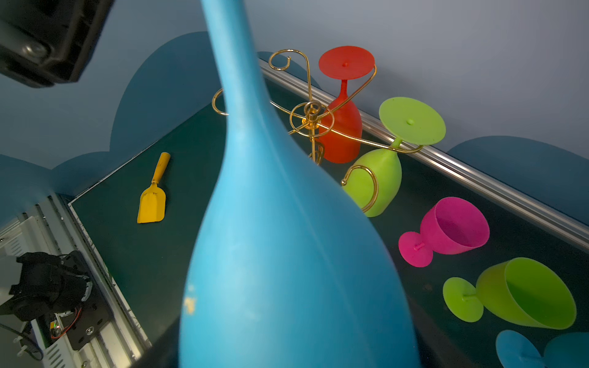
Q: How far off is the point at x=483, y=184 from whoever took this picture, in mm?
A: 476 mm.
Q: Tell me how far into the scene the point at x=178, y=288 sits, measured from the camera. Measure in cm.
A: About 46.4 cm.
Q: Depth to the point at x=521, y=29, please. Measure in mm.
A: About 334 mm from the camera.
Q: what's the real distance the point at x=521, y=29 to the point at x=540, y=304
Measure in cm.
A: I get 40.9 cm.
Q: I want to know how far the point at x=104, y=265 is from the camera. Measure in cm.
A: I'd estimate 49.6 cm.
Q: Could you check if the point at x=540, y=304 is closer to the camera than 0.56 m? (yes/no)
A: yes
